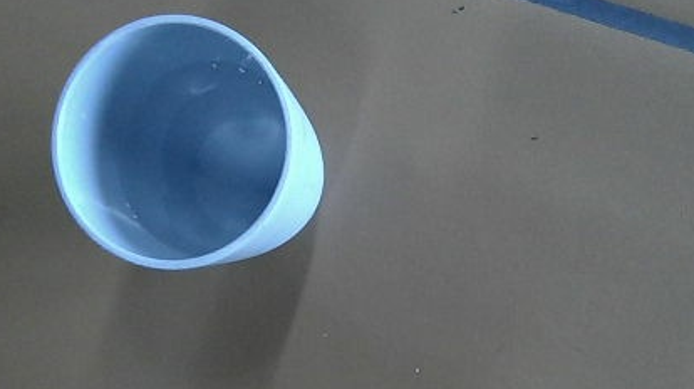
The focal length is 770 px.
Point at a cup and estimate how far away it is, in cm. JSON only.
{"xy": [188, 161], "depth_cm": 32.5}
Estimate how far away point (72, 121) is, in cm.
25.0
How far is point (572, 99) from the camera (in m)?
0.328
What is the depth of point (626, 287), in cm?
32.3
